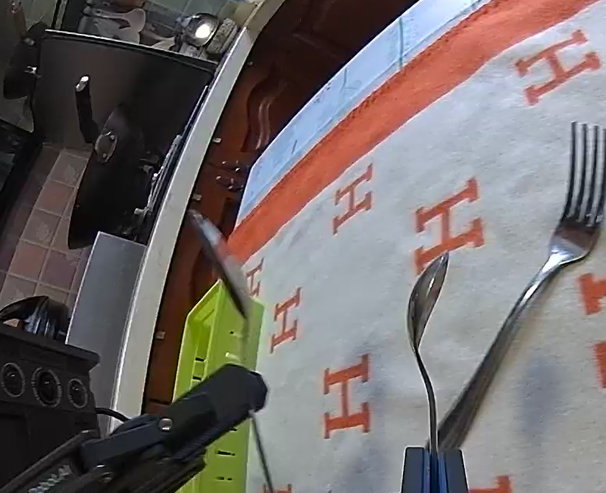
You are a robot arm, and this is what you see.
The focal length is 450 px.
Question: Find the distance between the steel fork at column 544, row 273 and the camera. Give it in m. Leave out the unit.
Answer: 0.148

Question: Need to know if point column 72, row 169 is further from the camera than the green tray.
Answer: yes

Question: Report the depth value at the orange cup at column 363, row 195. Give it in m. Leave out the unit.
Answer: no orange cup in view

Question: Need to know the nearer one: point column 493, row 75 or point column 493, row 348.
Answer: point column 493, row 348

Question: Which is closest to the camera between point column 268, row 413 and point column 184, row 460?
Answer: point column 184, row 460

